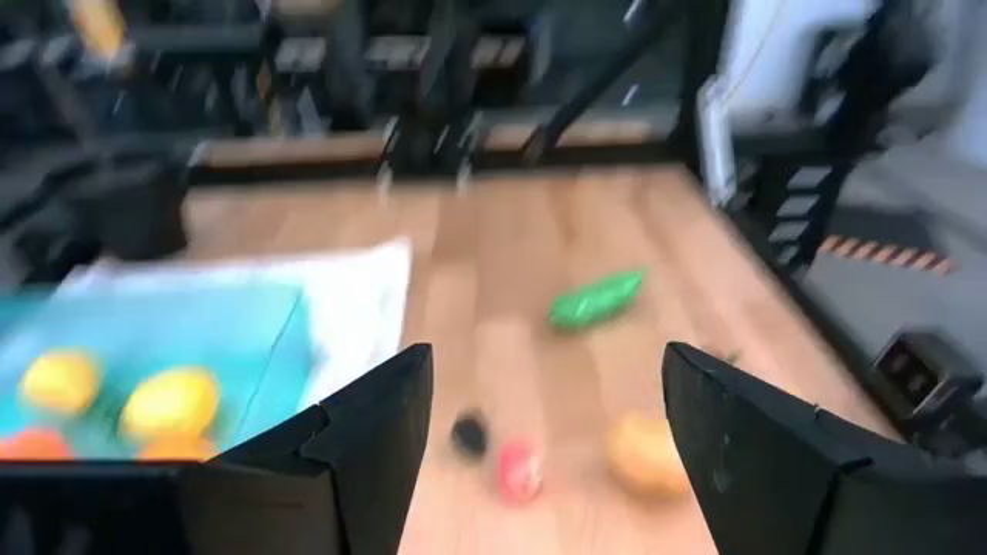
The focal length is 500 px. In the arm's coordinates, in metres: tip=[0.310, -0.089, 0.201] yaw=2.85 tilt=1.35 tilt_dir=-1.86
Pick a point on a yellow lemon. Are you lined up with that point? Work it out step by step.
Yellow lemon: at (173, 403)
Going straight down, the gripper lands: below the image
Offset right in the image ≈ -0.221 m
Offset up in the image ≈ 0.145 m
Image right, in the arm's axes = (cos(yaw), sin(yaw)) = (cos(2.85), sin(2.85)) = (-0.958, 0.287)
Image up, in the arm's axes = (-sin(yaw), cos(yaw)) = (-0.287, -0.958)
Move = offset right · image right + offset up · image up = -0.221 · (-0.958, 0.287) + 0.145 · (-0.287, -0.958) = (0.170, -0.202) m
Target = tip + move = (0.310, -0.089) + (0.170, -0.202) = (0.480, -0.291) m
Length of the move = √(0.170² + (-0.202)²) = 0.264 m
Lined up (within 0.02 m)? 0.264 ≥ 0.02, so no
